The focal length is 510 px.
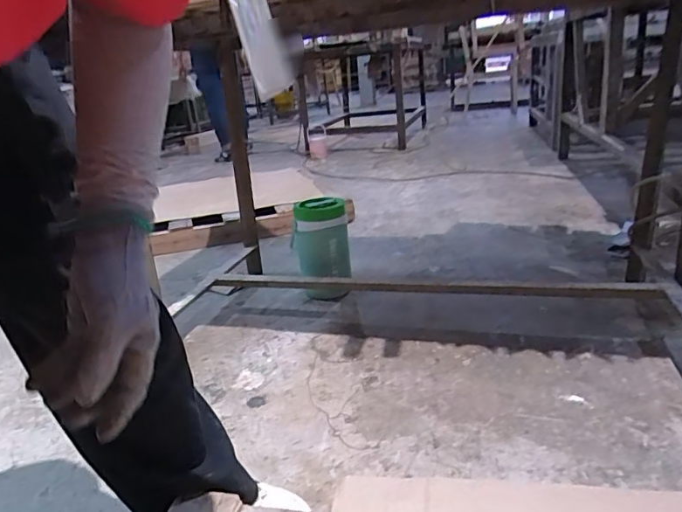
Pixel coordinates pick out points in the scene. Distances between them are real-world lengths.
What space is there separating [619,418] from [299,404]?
610mm

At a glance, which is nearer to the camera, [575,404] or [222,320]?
[575,404]

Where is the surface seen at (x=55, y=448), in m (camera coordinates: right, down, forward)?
(-0.569, 0.383, 1.000)

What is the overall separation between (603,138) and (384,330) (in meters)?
1.412

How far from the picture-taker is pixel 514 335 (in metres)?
1.314

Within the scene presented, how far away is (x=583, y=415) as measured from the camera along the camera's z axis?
97.0cm

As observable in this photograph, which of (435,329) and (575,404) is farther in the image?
(435,329)

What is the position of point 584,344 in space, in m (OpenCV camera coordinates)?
(0.579, 0.211, 1.237)

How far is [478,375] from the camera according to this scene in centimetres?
110.1

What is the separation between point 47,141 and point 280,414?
0.758 m

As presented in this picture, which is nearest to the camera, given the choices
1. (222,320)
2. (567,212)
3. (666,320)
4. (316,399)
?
(316,399)

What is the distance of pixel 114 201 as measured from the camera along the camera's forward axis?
0.383 m

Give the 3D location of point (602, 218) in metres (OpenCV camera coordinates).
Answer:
(1.019, -0.144, 2.026)

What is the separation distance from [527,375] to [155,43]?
97.8cm

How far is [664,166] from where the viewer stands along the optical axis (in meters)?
1.371

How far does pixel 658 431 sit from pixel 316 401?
0.629 m

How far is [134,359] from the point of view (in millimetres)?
383

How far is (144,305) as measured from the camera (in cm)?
37.4

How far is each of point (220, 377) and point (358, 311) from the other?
1.534 ft

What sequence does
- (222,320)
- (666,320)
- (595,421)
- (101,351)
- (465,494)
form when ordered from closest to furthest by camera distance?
(101,351) → (465,494) → (595,421) → (666,320) → (222,320)

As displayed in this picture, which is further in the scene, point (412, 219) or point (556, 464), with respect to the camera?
point (412, 219)

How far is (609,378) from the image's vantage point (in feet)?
3.531

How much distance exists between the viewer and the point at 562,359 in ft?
3.776
